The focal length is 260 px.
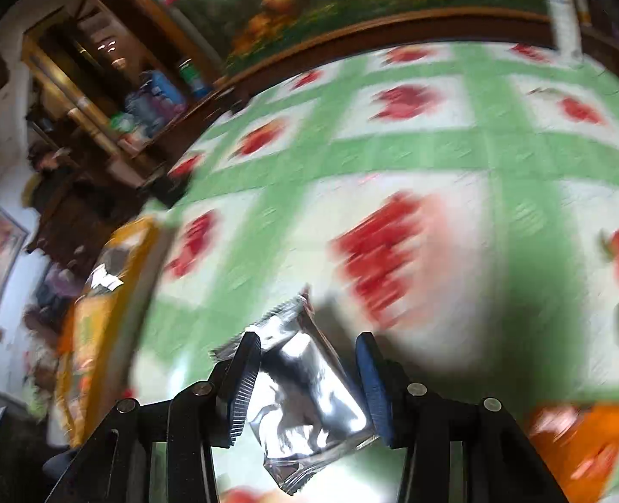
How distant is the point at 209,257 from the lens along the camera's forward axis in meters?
0.244

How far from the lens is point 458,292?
0.393 feet

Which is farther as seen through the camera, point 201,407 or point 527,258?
point 527,258

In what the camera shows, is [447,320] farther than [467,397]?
Yes

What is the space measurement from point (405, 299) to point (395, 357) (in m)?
0.032

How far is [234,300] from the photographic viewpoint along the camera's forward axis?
19.5cm

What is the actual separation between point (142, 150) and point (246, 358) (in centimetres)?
214.2

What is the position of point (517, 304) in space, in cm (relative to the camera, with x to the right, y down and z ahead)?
(10.5, 2.4, 10.0)

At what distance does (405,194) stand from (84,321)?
1.161ft

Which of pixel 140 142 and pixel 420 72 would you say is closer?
pixel 420 72

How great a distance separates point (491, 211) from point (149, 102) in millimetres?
1857

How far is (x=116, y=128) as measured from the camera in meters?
1.455

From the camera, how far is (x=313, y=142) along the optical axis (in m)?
0.270

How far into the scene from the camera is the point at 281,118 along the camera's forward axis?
0.361 meters

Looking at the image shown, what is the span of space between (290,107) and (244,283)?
0.311 metres

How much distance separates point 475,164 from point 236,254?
207mm

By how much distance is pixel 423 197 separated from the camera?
0.536 ft

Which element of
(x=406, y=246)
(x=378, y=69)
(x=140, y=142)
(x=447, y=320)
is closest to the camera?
(x=447, y=320)

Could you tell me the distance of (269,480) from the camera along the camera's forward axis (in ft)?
0.342

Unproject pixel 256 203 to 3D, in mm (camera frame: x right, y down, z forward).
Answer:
(-52, -47, 253)

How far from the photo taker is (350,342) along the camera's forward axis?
0.438 ft

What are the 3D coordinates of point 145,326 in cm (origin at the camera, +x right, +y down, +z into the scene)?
(-18.2, 8.0, 24.2)

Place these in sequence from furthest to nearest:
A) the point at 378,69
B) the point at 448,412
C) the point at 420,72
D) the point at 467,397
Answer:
1. the point at 378,69
2. the point at 420,72
3. the point at 467,397
4. the point at 448,412
